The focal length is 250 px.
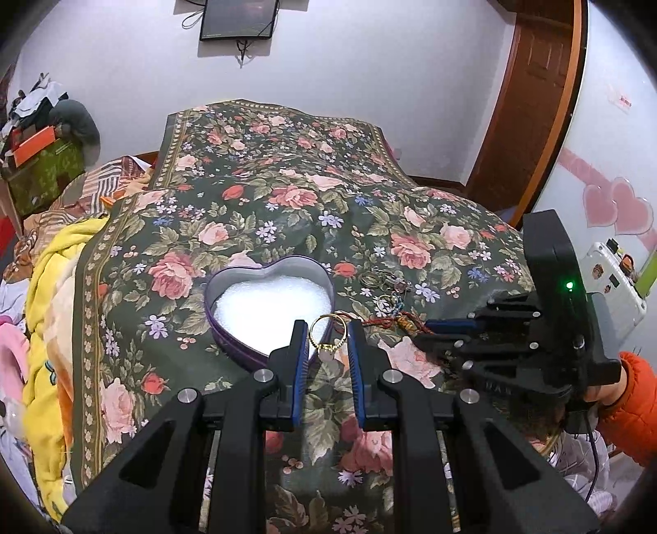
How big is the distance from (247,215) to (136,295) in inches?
5.91

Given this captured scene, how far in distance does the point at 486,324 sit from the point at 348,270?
14.8 centimetres

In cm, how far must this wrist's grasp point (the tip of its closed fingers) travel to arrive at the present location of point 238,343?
6.1

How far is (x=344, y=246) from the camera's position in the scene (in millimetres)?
277

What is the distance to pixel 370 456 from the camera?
4.95 inches

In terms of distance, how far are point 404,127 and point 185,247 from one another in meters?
1.867

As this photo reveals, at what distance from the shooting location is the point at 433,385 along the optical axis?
0.177 metres

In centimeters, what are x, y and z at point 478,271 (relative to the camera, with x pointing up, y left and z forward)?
(-0.7, -16.4, 24.5)

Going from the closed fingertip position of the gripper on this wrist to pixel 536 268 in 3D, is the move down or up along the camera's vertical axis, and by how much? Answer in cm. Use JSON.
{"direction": "up", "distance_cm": 3.3}

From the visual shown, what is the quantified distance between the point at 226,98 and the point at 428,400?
1.604 m

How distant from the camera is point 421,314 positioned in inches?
9.30

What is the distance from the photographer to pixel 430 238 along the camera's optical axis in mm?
307

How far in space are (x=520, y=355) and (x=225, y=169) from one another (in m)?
0.614

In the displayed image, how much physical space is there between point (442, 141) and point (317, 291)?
2.157m

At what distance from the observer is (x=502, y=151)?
1586 mm

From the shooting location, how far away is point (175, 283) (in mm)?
198

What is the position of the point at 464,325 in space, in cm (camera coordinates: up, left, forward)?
(-5.3, -11.7, 19.1)

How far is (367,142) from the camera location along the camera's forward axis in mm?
806

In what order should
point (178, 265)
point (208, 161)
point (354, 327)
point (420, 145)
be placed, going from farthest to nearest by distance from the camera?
point (420, 145) → point (208, 161) → point (178, 265) → point (354, 327)

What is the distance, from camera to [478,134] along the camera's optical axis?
5.901ft

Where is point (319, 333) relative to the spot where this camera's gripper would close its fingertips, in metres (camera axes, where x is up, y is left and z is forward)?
(-0.011, 0.006, 0.033)

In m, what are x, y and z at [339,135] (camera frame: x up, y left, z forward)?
(0.427, -0.034, 0.756)

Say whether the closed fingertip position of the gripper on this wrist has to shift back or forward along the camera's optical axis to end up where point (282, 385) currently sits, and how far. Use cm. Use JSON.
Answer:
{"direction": "back", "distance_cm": 5.4}

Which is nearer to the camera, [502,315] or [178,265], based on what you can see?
[502,315]

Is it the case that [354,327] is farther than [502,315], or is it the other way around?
[502,315]

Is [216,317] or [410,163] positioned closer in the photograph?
[216,317]

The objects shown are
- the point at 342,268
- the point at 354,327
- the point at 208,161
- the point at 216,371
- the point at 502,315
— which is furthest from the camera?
the point at 208,161
